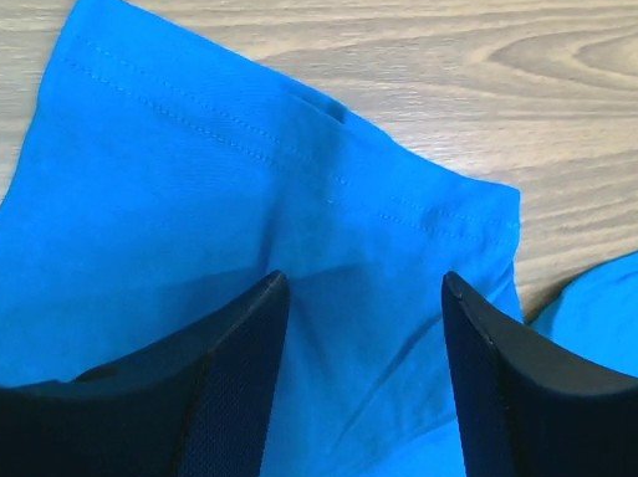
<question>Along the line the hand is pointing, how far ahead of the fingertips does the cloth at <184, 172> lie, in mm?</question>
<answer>Approximately 17 mm.</answer>
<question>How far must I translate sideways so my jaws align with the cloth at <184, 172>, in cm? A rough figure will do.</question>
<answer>Left: 5 cm.</answer>
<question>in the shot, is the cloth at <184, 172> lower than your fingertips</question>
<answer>No.</answer>
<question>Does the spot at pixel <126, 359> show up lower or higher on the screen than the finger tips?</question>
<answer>Lower.</answer>
